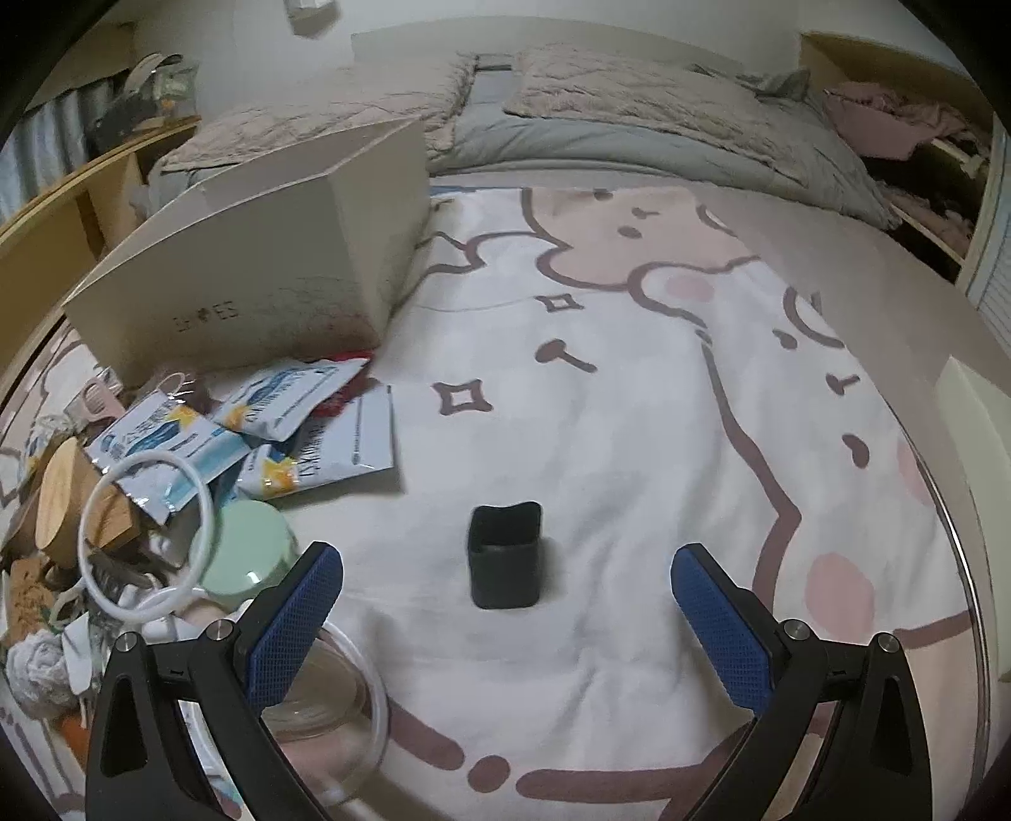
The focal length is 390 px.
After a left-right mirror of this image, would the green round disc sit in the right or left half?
right

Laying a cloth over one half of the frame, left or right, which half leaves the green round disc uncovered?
right

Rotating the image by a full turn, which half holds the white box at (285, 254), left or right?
left

